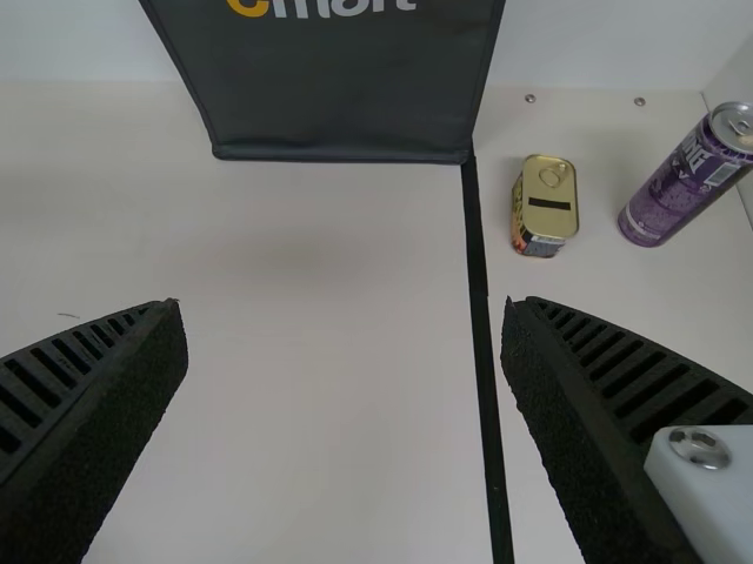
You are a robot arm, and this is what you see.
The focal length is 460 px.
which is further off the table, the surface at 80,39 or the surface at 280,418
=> the surface at 80,39
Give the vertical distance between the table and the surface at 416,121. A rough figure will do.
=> 6 centimeters
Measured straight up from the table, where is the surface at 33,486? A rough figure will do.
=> 36 centimeters
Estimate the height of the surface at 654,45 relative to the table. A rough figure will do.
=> 6 centimeters
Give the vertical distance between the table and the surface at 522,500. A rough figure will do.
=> 0 centimeters
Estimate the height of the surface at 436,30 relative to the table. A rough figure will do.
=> 17 centimeters
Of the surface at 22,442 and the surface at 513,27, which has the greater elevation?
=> the surface at 22,442
